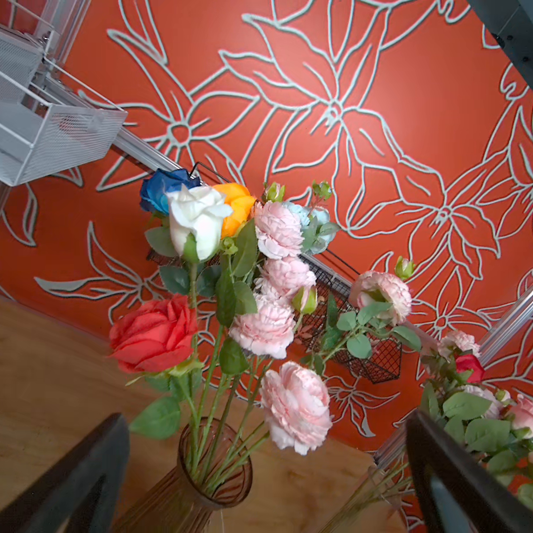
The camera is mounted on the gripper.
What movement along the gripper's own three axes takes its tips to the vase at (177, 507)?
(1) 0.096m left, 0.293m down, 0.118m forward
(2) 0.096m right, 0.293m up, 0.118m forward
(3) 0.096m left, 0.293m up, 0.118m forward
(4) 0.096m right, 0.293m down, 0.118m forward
1
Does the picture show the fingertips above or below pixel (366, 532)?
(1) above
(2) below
1
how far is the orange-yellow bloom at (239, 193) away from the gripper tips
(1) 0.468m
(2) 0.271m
2
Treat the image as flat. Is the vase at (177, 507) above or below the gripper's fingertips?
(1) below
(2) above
1
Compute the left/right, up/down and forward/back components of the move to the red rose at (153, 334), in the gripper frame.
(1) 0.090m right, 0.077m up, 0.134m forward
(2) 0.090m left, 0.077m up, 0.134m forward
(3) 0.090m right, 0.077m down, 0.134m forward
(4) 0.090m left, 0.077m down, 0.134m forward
4
